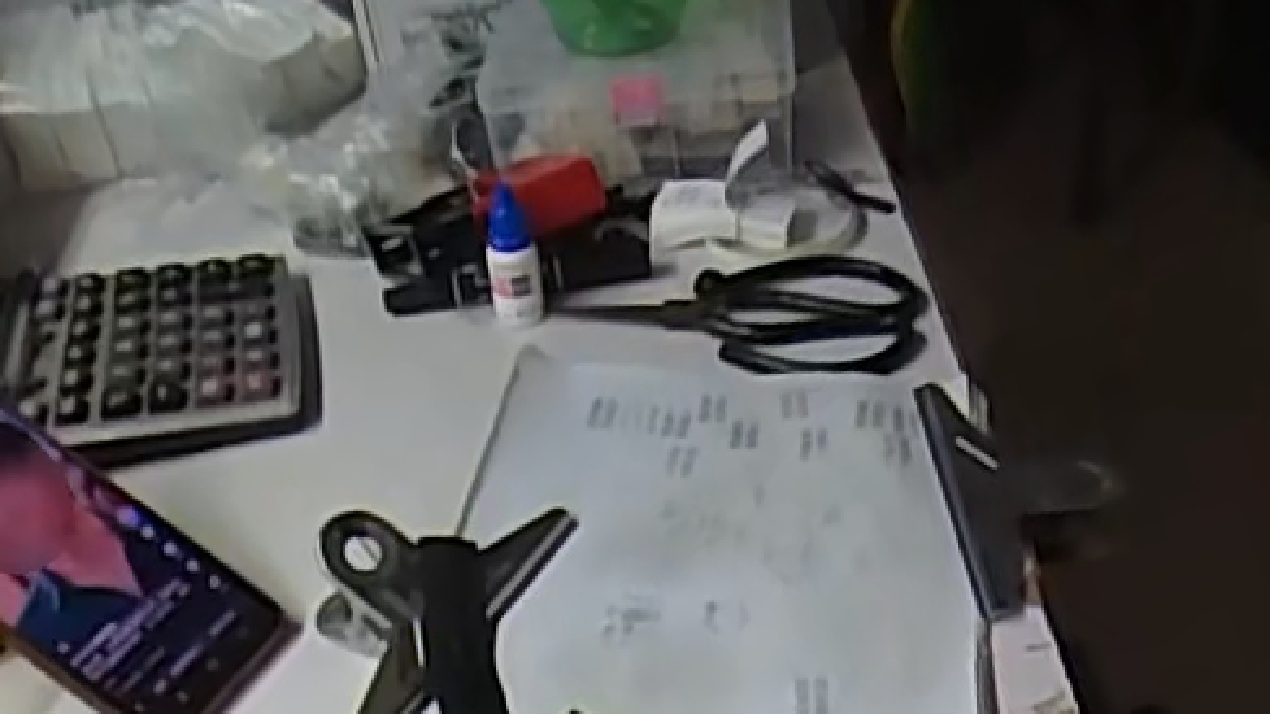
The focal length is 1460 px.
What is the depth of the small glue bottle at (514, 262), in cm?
72.6
